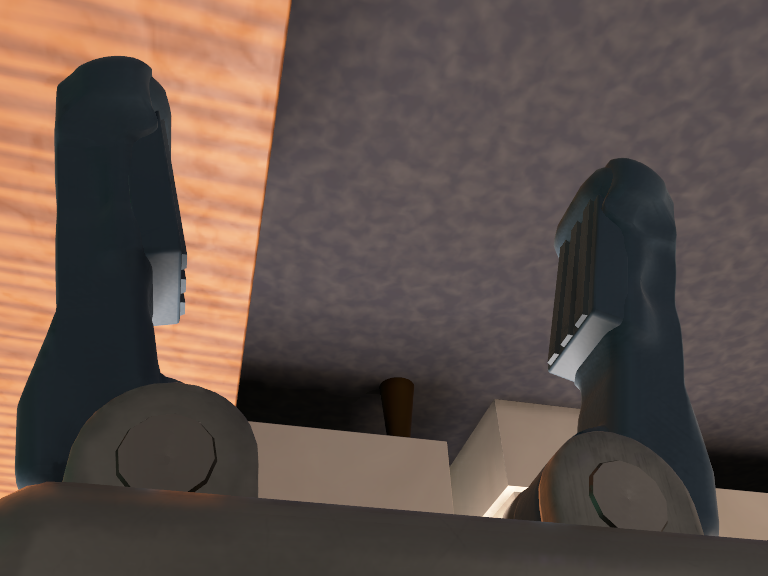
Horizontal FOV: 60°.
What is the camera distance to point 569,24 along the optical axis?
121.0 centimetres

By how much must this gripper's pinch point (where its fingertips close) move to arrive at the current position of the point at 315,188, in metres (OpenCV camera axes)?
(-0.153, -0.199, 1.358)

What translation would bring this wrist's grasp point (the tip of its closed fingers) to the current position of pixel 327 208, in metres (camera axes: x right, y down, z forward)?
(-0.130, -0.160, 1.402)

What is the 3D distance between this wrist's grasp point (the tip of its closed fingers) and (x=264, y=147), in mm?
369

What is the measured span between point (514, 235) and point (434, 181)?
10.41 inches

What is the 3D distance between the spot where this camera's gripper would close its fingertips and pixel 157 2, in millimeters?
338

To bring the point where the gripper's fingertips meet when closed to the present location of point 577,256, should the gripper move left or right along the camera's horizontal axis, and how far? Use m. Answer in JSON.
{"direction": "right", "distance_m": 0.034}

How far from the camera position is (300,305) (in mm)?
1773

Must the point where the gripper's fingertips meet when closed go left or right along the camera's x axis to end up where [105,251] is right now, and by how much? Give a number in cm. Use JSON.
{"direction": "left", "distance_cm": 3.4}

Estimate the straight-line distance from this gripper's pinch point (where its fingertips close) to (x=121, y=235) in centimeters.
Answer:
5.3

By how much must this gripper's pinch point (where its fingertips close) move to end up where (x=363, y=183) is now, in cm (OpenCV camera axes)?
(-4.5, -20.9, 135.1)

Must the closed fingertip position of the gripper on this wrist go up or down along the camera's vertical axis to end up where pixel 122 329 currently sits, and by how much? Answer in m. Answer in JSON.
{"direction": "down", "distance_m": 0.028}

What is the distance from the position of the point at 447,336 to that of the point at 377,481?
0.445 m

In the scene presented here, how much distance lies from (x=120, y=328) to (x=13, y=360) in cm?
67.0

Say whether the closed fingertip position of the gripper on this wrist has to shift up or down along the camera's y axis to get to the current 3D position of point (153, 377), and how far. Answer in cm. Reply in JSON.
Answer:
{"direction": "down", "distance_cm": 3.3}

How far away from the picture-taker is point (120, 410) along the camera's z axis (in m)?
0.066

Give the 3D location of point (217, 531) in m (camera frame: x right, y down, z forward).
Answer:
(-0.012, 0.017, 0.046)

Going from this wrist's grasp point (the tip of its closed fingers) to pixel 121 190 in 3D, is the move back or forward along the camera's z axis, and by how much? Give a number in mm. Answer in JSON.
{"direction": "back", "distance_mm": 32}

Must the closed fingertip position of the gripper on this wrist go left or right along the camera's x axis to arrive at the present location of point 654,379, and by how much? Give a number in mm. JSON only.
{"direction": "right", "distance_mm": 38}

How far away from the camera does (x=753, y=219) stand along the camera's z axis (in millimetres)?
1579
